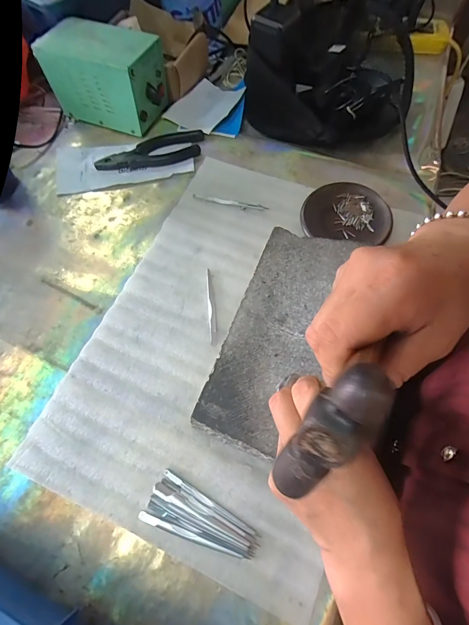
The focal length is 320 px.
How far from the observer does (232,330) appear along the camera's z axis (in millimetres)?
323

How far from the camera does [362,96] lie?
457 millimetres

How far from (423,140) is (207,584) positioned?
648 millimetres

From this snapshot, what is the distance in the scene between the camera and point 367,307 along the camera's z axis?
0.15 meters

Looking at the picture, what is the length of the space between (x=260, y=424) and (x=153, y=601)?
0.609ft

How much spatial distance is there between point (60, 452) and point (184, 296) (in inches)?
8.46

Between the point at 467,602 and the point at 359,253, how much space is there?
0.21m

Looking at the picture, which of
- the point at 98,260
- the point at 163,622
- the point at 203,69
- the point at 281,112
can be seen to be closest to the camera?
the point at 163,622

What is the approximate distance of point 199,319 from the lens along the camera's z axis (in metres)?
0.39

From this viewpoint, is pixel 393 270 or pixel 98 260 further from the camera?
pixel 98 260

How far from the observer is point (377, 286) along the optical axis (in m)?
0.15

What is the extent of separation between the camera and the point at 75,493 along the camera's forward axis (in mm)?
321

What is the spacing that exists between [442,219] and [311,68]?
418 mm

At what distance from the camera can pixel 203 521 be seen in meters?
0.31

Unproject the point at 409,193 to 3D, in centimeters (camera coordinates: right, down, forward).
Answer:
(24.5, -16.6, 45.2)

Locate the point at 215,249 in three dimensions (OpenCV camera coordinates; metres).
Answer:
(-0.026, -0.084, 0.429)

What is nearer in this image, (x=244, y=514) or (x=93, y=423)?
(x=244, y=514)

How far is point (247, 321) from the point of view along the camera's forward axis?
0.33 meters

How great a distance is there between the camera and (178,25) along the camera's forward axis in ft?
1.80

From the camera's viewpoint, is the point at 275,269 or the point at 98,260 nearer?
the point at 275,269

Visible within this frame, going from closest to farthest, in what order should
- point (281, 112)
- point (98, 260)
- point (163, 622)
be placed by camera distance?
point (163, 622), point (98, 260), point (281, 112)

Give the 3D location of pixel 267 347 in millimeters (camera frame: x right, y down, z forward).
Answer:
(32, 34, 315)

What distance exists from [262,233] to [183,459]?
29.1 centimetres
